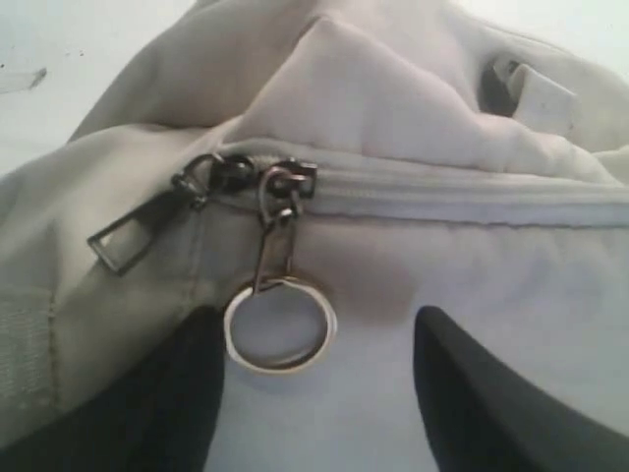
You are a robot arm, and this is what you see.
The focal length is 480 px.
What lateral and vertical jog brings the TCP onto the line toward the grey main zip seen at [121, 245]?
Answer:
It needs 44 mm to the left and 29 mm up.
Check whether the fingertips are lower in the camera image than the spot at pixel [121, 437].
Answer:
No.
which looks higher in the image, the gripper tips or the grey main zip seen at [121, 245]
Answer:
In the image, the grey main zip seen at [121, 245] appears higher than the gripper tips.
